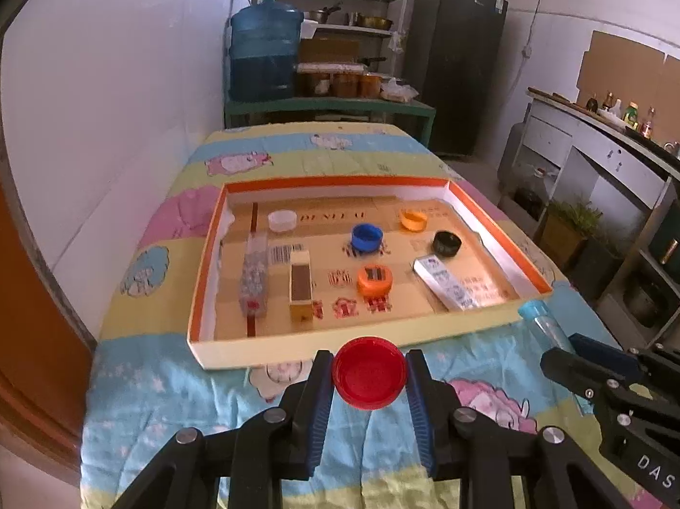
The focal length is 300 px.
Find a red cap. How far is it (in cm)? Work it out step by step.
Position in the image: (367, 368)
Opposite edges: (369, 336), (369, 410)
Size in the image = 410 - 336 = 74 px
Real size ≈ 3.1 cm
Distance from the camera = focal length × real size / size in the image = 300 × 3.1 / 74 = 12.6 cm
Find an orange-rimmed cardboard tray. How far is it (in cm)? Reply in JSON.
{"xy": [499, 276], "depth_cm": 29.6}
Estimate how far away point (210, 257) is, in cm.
23.2
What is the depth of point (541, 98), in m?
1.06
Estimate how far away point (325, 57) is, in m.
0.91
